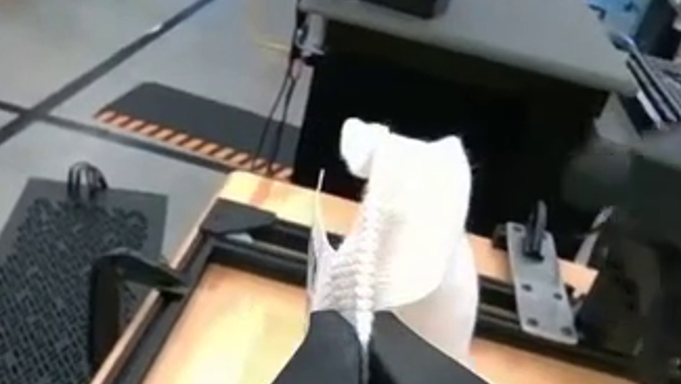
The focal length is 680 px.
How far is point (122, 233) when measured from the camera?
3.526 ft

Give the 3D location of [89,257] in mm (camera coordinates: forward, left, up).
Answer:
(999, 381, -98)

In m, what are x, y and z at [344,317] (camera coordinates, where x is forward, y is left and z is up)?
(0.102, 0.000, -0.019)

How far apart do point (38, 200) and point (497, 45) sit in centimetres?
75.5

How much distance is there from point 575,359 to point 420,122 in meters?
0.661

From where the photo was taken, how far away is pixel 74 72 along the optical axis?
2913 mm

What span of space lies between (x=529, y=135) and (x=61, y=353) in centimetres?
70.4

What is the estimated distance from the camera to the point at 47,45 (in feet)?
10.143

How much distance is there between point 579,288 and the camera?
0.699 meters

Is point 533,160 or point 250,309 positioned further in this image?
point 533,160

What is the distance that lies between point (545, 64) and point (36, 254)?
2.532 feet

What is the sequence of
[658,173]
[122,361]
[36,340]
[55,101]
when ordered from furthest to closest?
[55,101]
[36,340]
[122,361]
[658,173]

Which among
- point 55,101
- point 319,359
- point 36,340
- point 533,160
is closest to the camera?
point 319,359

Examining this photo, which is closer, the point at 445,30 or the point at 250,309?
the point at 250,309

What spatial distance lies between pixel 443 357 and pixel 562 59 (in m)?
0.933

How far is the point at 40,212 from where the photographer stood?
106.4cm

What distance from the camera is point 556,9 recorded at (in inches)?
47.95

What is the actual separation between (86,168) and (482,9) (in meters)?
0.712

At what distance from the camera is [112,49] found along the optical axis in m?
3.221

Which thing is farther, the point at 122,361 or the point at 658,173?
the point at 122,361

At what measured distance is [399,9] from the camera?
98.2cm

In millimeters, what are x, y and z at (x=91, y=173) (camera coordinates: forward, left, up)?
(1169, 439, 33)

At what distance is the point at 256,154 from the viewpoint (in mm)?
2637
